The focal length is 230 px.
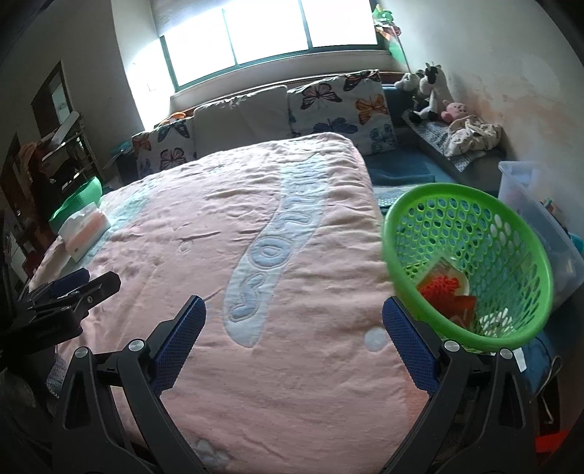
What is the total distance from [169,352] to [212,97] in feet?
7.304

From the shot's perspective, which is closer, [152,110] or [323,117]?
[323,117]

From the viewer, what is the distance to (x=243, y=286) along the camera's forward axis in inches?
9.90

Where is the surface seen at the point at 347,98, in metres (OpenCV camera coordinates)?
(0.287, -0.732, 1.024)

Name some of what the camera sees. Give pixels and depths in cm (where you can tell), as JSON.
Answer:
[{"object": "basket", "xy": [471, 262], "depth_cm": 32.9}, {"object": "trash", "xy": [446, 288], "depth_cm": 27.9}, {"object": "pink blanket", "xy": [256, 277], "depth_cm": 25.8}, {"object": "clear bin", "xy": [537, 219]}]

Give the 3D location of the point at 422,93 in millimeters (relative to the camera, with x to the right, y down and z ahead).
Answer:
(738, -813, 948)

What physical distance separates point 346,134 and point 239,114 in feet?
1.951

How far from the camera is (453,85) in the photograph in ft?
2.617

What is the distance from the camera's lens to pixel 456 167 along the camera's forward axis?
749mm

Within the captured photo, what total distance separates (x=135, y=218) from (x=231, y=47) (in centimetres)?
201.5

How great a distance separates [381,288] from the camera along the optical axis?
0.686 feet

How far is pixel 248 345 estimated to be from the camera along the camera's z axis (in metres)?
0.193

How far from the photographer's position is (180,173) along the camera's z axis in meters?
0.595

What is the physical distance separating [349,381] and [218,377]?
118mm

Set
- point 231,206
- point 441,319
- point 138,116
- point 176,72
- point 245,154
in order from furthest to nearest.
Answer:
point 176,72, point 138,116, point 245,154, point 231,206, point 441,319

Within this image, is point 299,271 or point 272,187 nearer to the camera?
point 299,271

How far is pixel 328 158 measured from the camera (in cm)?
45.3

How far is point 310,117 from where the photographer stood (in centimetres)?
108.8
